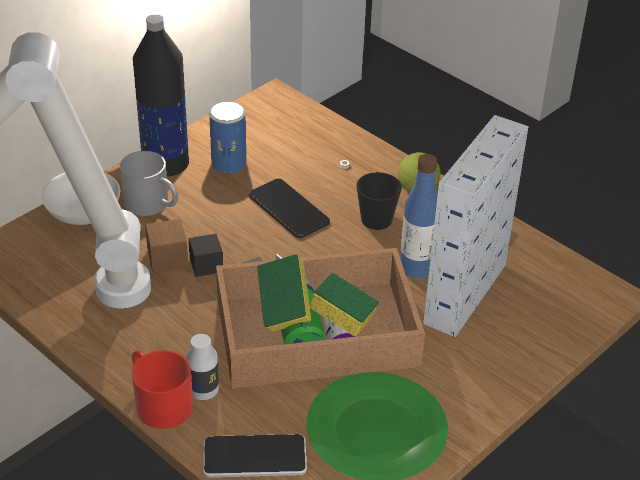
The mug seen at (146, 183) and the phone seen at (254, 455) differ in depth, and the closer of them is the phone.
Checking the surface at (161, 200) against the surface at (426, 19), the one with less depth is the surface at (161, 200).
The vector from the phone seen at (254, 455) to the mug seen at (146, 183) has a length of 0.59 m.
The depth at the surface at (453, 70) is 3.76 m.
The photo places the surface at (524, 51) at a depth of 3.52 m.
